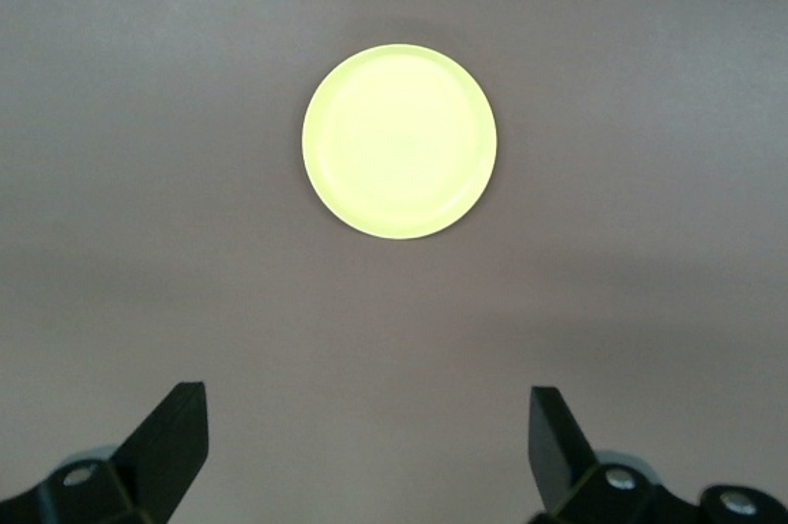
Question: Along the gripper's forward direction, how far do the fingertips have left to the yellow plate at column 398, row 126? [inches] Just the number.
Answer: 15.0

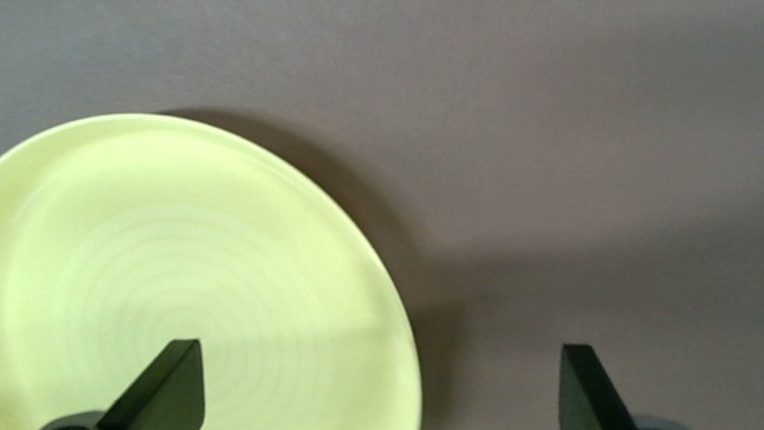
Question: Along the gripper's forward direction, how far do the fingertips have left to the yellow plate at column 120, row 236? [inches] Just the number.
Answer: 2.3

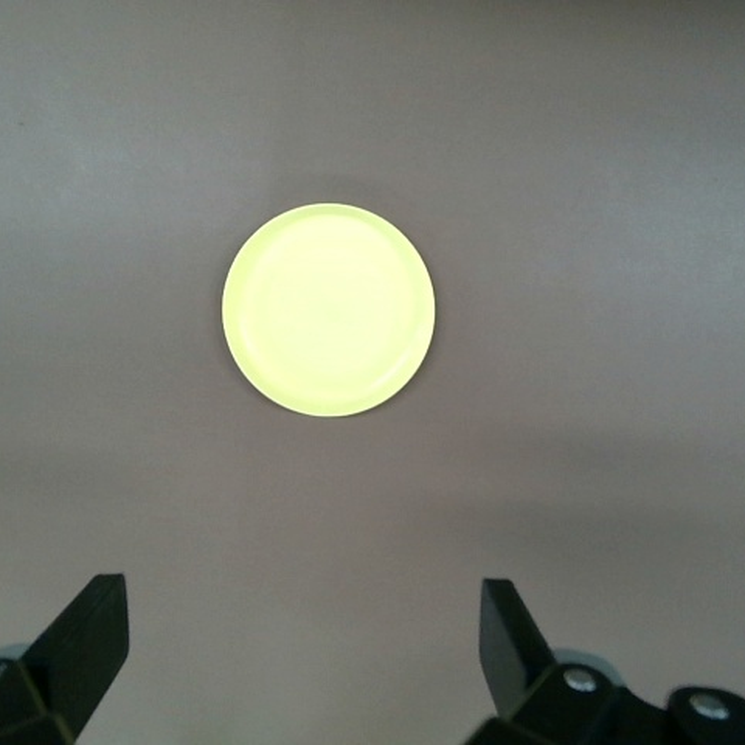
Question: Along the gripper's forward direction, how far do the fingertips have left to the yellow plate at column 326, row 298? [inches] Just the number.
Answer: 15.0

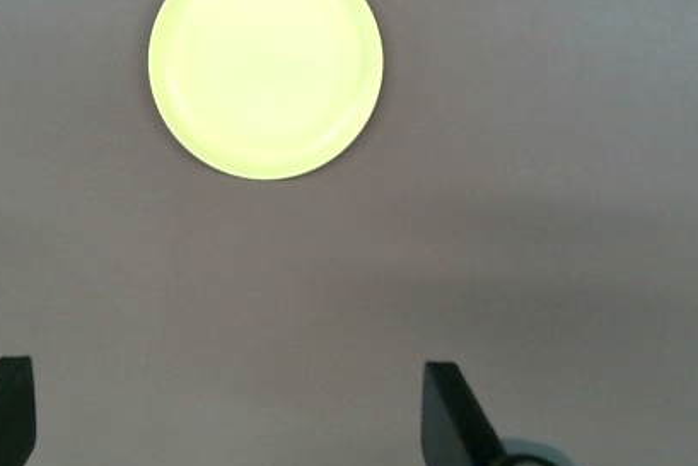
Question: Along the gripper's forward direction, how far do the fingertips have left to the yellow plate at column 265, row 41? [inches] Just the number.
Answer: 14.9

